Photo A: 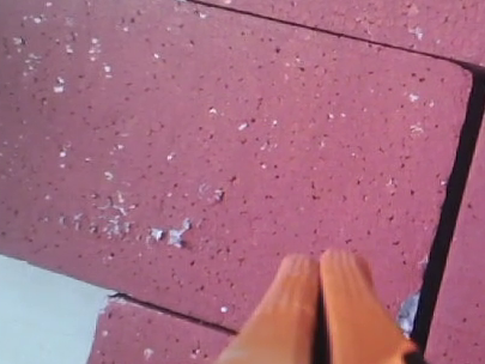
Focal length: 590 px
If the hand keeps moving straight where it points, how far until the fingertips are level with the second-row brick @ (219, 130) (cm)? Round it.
Looks like 12 centimeters.
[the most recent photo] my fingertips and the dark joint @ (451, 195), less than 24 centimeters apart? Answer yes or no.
Yes.
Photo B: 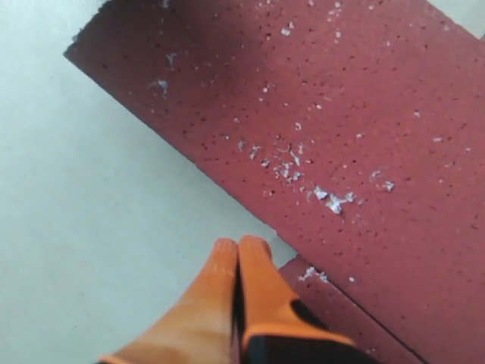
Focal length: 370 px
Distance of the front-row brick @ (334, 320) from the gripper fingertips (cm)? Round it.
I estimate 7 centimeters.
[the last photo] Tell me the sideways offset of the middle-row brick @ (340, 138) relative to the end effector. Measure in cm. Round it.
Roughly 4 centimeters right.
